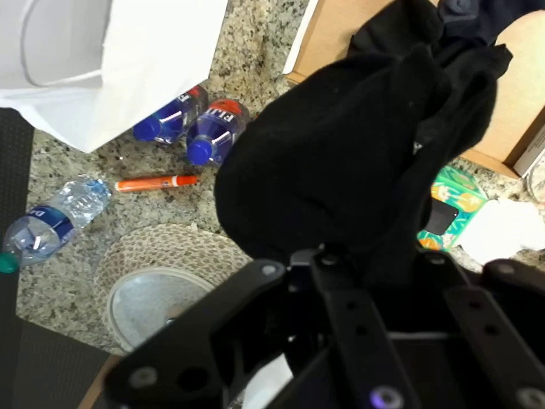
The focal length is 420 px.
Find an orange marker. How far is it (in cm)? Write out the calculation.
Position in the image: (154, 183)
Edges: (114, 186), (198, 179)
Span in the image = √((198 − 114)² + (186 − 179)²) = 84 px
Actual span ≈ 13.0 cm
Distance from the camera = focal length × actual span ÷ span in the image = 420 × 13.0 ÷ 84 = 65.0 cm
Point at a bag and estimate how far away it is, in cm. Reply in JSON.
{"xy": [164, 51], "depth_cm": 46.3}
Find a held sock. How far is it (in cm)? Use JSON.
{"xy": [329, 158], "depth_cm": 14.3}
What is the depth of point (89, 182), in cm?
64.4
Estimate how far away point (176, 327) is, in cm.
9.7
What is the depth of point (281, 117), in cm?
15.6
